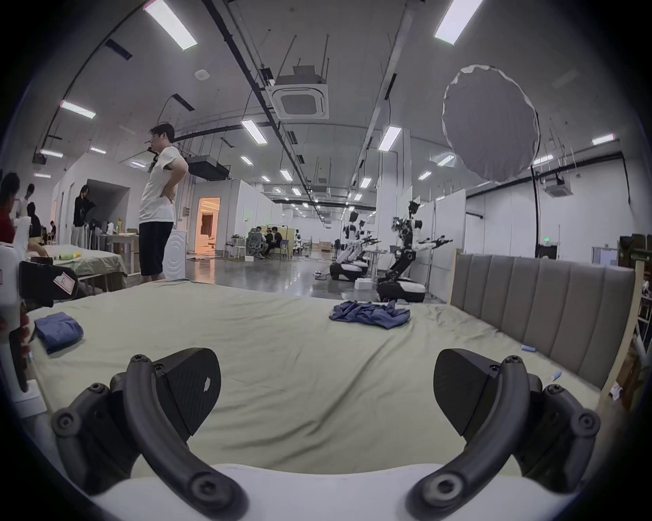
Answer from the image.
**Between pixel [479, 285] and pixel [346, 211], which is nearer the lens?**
Pixel [479, 285] is in front.

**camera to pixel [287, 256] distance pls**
Looks like 7.17 meters.

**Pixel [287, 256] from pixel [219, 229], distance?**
It's about 2.87 meters.

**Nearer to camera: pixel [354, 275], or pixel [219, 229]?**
Pretty sure it's pixel [354, 275].

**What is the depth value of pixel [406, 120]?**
Looks like 4.84 meters.

